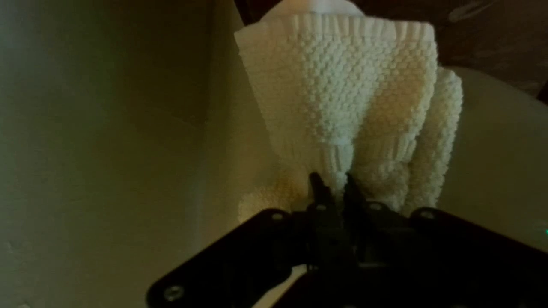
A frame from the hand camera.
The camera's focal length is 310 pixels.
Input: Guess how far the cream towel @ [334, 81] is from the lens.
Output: I'd say 14.6 cm.
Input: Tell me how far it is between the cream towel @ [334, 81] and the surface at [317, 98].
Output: I get 1.1 cm.
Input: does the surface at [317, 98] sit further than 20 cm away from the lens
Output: no
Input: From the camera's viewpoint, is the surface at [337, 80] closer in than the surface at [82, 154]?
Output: yes
